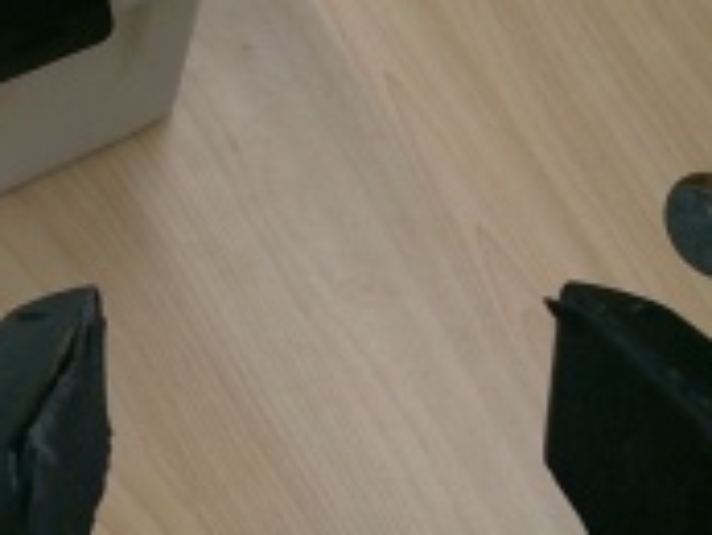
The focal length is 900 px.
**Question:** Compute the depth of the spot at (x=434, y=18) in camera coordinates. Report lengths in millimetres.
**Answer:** about 391 mm

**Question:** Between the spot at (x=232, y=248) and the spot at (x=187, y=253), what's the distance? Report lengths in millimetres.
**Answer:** about 17 mm

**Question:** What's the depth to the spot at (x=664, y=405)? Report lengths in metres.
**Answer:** about 0.080 m

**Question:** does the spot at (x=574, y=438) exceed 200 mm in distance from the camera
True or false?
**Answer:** false

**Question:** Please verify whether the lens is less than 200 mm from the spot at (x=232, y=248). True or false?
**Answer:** false

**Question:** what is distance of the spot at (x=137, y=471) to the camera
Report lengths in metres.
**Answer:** about 0.305 m

